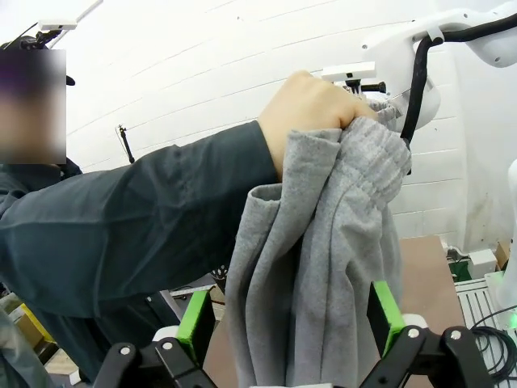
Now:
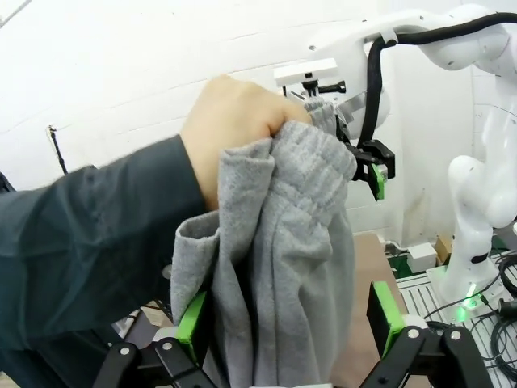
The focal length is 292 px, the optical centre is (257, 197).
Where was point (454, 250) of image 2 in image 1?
[511, 254]
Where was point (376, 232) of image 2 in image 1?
[439, 236]
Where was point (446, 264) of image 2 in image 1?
[504, 269]
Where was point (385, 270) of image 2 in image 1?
[444, 271]
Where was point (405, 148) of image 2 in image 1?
[469, 151]
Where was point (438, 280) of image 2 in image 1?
[495, 285]
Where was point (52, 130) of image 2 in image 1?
[122, 129]
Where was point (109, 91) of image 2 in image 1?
[177, 93]
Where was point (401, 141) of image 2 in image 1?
[465, 145]
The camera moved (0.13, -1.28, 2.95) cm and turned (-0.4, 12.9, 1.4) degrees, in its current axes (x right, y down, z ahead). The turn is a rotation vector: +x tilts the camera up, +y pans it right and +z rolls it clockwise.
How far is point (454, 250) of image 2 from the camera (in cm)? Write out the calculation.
In image 1: (511, 254)
Lens distortion: too large to triangulate
Estimated depth ≈ 64.4 cm
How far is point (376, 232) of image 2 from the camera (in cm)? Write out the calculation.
In image 1: (439, 236)
Lens distortion: too large to triangulate
Estimated depth ≈ 183.0 cm
